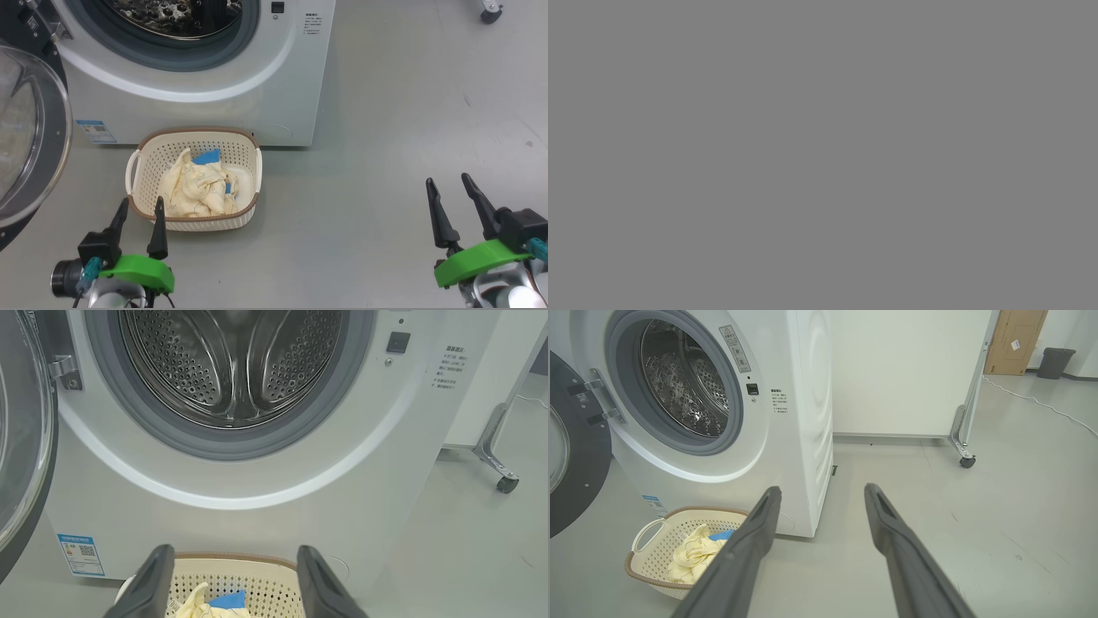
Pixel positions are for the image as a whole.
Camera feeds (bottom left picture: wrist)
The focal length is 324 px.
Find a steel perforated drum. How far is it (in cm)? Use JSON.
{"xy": [238, 350], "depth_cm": 40.3}
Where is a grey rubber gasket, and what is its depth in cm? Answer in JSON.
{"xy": [234, 446], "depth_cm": 45.4}
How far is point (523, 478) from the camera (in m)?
1.074
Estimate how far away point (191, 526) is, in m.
0.523
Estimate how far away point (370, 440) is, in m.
0.422
